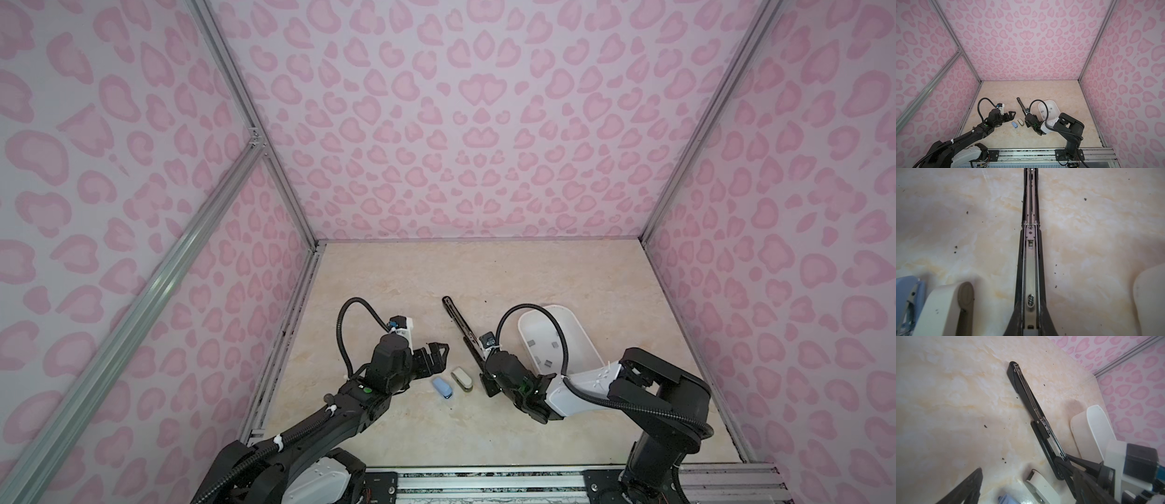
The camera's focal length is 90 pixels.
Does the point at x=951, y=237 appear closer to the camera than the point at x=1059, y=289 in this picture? No
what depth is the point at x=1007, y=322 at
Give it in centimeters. About 10.2 cm
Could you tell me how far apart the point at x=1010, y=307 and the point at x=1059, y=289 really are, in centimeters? About 6.1 cm
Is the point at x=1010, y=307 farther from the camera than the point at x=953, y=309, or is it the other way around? The point at x=1010, y=307
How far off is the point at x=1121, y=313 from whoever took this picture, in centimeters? About 10.8 cm
